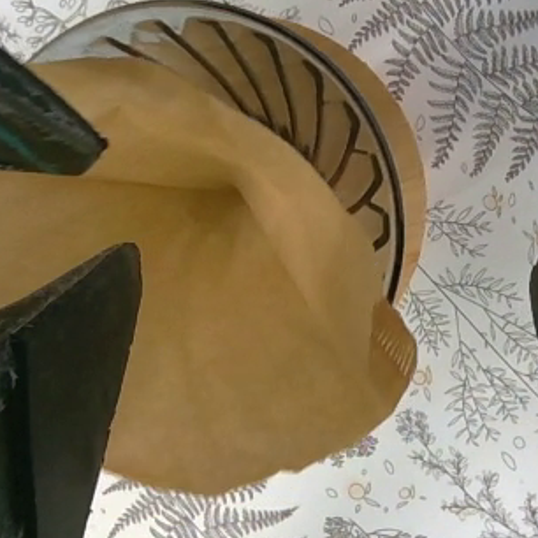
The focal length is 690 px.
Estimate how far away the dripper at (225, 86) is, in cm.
16.6
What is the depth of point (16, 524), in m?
0.093
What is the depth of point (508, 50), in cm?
34.6
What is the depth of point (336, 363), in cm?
15.7
